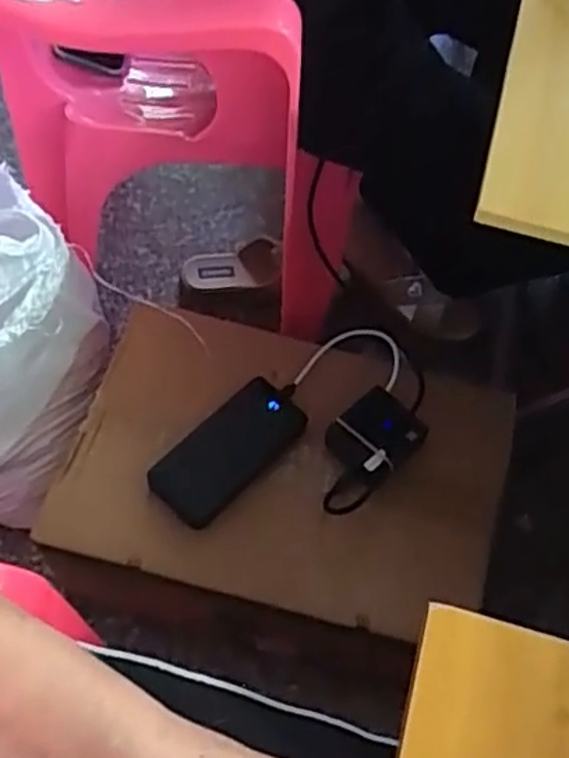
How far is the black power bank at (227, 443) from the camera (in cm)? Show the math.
Opposite edges: (168, 508), (289, 396)
Actual size ≈ 16.0 cm
Size in pixels = √((289 − 168)² + (508 − 396)²) = 165 px
Focal length ≈ 810 px
Depth = focal length × actual size / size in pixels = 810 × 16.0 / 165 = 78.5 cm
